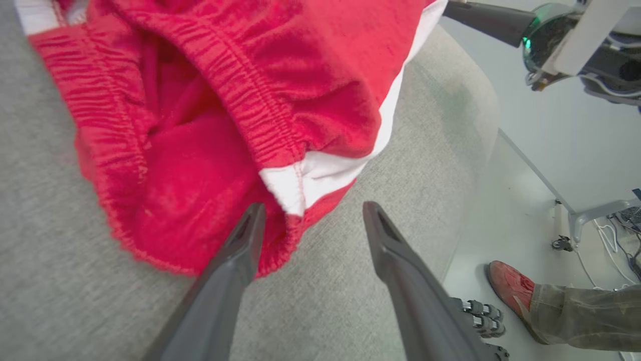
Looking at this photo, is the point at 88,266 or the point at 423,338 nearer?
the point at 423,338

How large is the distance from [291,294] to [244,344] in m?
0.030

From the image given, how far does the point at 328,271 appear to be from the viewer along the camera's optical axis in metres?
0.141

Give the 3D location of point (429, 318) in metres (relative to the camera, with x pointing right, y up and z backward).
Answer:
(0.026, -0.030, -0.058)

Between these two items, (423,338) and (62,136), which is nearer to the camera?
(423,338)

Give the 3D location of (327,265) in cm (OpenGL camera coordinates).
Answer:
(0.3, -4.3, -14.2)

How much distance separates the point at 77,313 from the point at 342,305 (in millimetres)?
115

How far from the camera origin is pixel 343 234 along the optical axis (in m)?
0.156

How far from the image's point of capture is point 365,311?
0.145 m

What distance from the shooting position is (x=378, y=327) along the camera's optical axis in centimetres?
14.4

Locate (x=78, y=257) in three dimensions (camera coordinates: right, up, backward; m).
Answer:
(-0.091, -0.025, -0.087)

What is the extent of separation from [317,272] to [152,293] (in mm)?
77

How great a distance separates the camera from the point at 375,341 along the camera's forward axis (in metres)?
0.140

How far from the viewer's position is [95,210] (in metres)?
0.095

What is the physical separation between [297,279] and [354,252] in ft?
0.141

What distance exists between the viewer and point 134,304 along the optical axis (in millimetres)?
91

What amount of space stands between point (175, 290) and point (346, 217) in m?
0.102

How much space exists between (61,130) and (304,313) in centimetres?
13.9

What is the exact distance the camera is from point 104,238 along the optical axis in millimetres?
93

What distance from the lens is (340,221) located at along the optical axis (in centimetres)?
15.8
